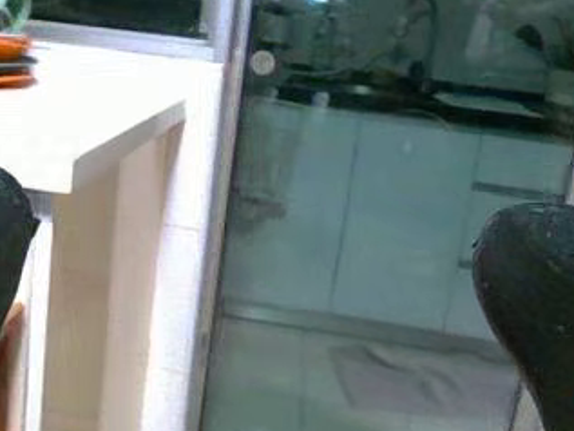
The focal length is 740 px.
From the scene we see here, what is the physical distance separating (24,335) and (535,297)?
68.8 centimetres

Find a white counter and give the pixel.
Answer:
[78,113]

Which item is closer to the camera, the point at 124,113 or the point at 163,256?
the point at 124,113

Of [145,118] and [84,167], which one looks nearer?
[84,167]

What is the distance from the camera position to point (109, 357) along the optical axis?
0.959 m

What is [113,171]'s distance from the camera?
84.7 centimetres

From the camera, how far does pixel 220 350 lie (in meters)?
1.357

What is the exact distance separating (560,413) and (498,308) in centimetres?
1.5

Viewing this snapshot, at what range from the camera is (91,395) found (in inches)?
35.61

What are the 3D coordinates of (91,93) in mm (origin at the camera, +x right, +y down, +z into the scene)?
(-276, -172, 995)

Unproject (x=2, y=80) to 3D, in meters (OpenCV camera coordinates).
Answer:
(-0.389, -0.184, 0.951)

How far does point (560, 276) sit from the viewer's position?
8.5 centimetres

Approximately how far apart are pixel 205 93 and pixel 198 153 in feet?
0.307

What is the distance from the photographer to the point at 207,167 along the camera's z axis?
113.5 centimetres

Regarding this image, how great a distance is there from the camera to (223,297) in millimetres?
1321

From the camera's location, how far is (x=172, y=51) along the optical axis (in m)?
1.095
